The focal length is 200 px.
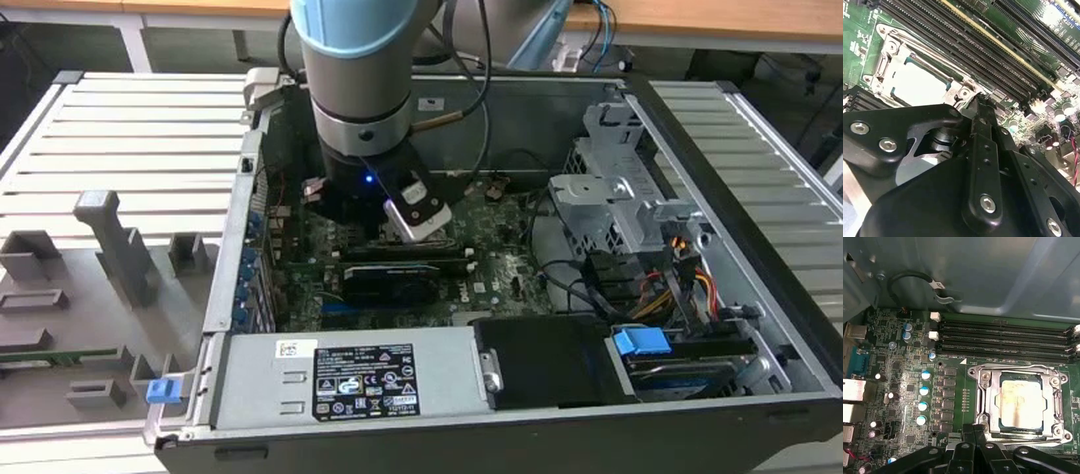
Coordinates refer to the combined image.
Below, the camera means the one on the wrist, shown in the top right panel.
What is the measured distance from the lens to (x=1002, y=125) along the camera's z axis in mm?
192

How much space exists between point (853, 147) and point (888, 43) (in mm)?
114

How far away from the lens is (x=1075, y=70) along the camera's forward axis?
133mm

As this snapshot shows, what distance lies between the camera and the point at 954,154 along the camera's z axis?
0.109 meters

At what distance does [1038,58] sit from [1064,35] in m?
0.022

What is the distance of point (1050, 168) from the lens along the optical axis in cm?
10.5

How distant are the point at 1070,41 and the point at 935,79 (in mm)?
105

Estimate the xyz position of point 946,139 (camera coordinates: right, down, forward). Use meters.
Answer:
(-0.008, 0.011, 0.110)

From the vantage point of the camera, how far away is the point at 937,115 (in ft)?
0.333

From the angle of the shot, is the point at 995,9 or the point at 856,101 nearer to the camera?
the point at 995,9

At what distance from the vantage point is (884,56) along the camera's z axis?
163 mm

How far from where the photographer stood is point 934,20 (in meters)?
0.138

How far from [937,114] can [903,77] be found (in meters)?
0.085

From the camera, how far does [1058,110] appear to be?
0.166 meters

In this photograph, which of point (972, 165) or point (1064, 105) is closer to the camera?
point (972, 165)

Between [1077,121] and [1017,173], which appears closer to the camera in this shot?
[1017,173]

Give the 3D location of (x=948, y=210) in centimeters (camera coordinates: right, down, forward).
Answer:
(-0.4, 2.9, 6.2)
